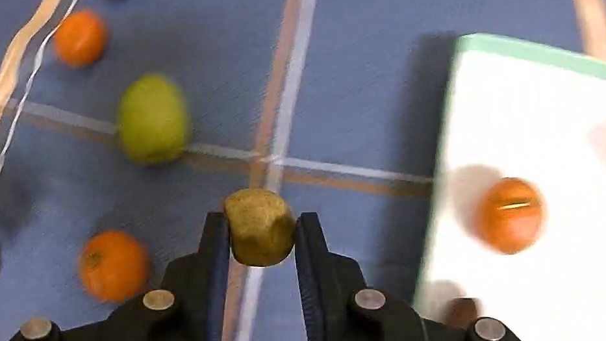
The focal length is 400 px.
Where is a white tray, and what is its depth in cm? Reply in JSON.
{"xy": [584, 78], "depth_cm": 17.1}
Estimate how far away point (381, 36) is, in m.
0.22
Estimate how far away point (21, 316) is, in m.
0.19
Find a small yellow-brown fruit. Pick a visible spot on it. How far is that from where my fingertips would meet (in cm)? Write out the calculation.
Where the fingertips would meet: at (260, 231), depth ≈ 12.9 cm
Small yellow-brown fruit: at (259, 227), depth ≈ 11.5 cm
Ahead = object depth − fingertip depth = 11.5 − 12.9 = -1.4 cm
Right of the fingertips ≈ -0.1 cm
Down from the fingertips ≈ -0.5 cm
Total distance = √(ahead² + right² + down²) = √((-1.4)² + (-0.1)² + (-0.5)²) = 1.5 cm
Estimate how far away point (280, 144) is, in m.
0.21
